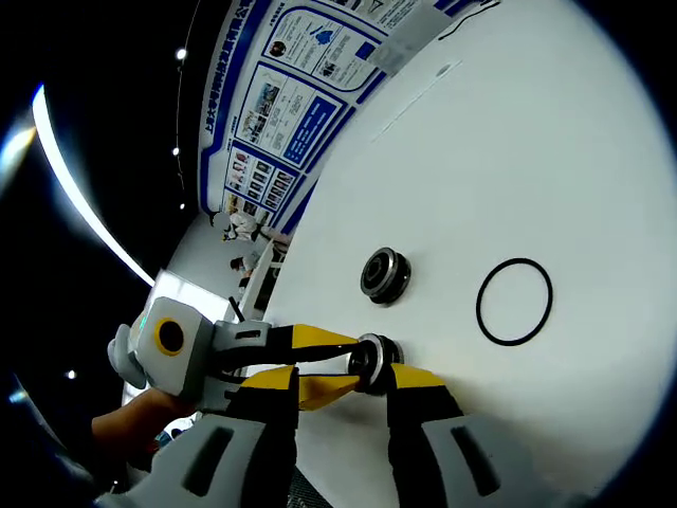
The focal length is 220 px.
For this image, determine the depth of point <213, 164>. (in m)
Roughly 2.83m
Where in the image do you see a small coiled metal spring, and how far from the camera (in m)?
Not in frame
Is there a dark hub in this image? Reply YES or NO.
YES
